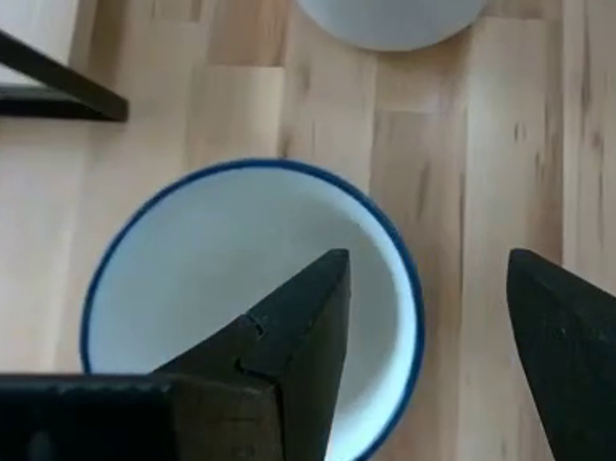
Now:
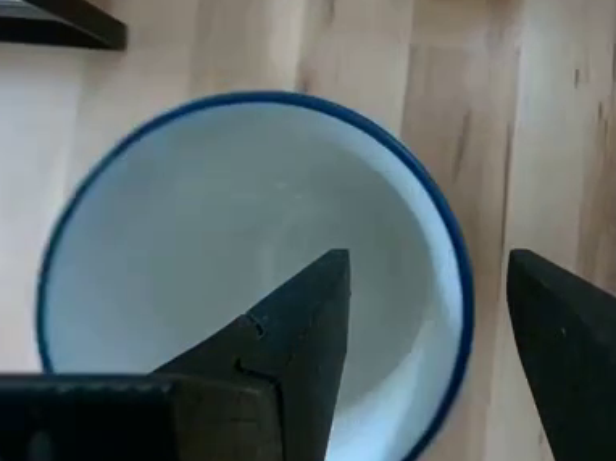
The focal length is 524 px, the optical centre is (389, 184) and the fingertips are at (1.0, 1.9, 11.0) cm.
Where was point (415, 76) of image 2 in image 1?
[379, 136]
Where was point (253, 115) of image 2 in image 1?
[253, 178]
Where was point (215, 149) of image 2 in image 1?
[223, 203]
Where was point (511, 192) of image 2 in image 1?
[466, 231]
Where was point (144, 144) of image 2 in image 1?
[170, 202]
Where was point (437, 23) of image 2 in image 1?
[396, 91]
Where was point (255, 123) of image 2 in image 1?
[254, 185]
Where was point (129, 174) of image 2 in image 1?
[154, 231]
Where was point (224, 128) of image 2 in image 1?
[230, 190]
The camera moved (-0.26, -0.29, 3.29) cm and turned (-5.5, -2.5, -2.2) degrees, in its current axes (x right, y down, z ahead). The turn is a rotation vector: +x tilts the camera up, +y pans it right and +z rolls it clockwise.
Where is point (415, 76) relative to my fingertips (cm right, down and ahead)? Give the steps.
Same point in image 1: (379, 136)
Lens distortion: small, but the point shifts too little to triangulate reliably
Depth ≈ 20.6 cm
Right of the camera = (x − centre x) × depth / focal length = (415 − 389) × 20.6 / 524 = 1.0 cm
Down from the camera = (y − centre y) × depth / focal length = (76 − 184) × 20.6 / 524 = -4.2 cm
Offset = (right, down, depth) − fingertips = (1.0, -4.2, 20.6) − (1.0, 1.9, 11.0) = (0.0, -6.1, 9.6) cm
Would closing now pinch that exact spot? no
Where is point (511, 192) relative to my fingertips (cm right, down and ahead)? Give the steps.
Same point in image 1: (466, 231)
Lens distortion: small
Corrected for the turn = (466, 231) rotated by (5.5, 2.5, 2.2) degrees = (488, 184)
Parallax in x = 488 − 511 = -23 px
Pixels from centre = 488 − 389 = 99 px
Depth = (focal length × move right − pixels from centre × move ahead) / parallax = (524 × (-0.26) − 99 × 3.29) / (-23) = (-136.24 − 325.71) / (-23) = -461.95 / (-23) = 20.1 cm
Right of the camera = (x − centre x) × depth / focal length = (511 − 389) × 20.1 / 524 = 4.7 cm
Down from the camera = (y − centre y) × depth / focal length = (192 − 184) × 20.1 / 524 = 0.3 cm
Offset = (right, down, depth) − fingertips = (4.7, 0.3, 20.1) − (1.0, 1.9, 11.0) = (3.7, -1.6, 9.1) cm
Would closing now pinch that exact spot? no
